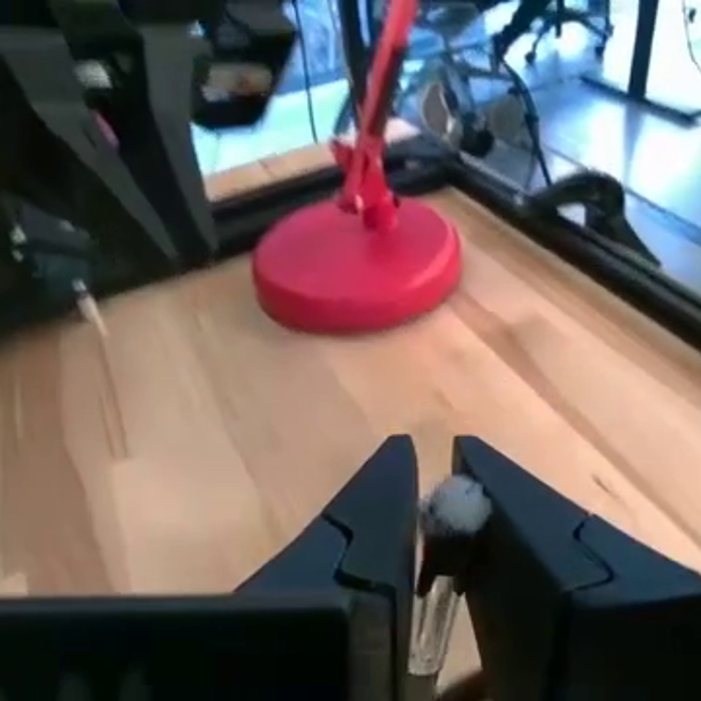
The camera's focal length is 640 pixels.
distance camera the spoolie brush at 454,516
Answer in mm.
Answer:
The distance from the camera to the spoolie brush at 454,516 is 88 millimetres.
